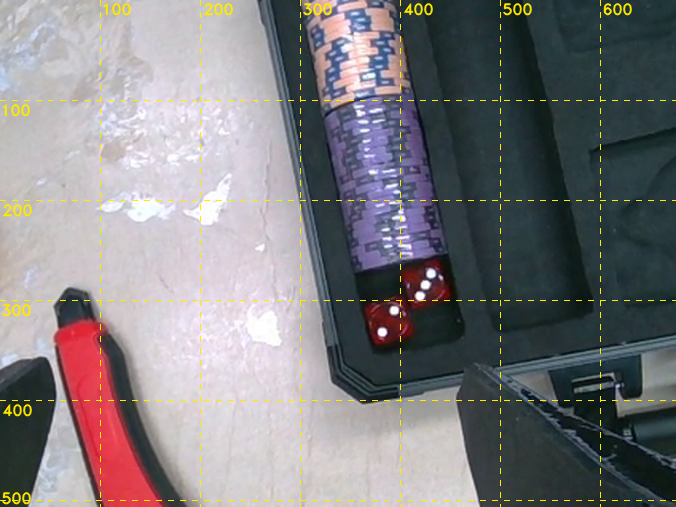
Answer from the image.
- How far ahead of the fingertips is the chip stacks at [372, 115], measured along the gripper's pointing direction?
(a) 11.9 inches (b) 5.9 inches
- b
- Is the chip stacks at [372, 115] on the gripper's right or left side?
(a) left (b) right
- b
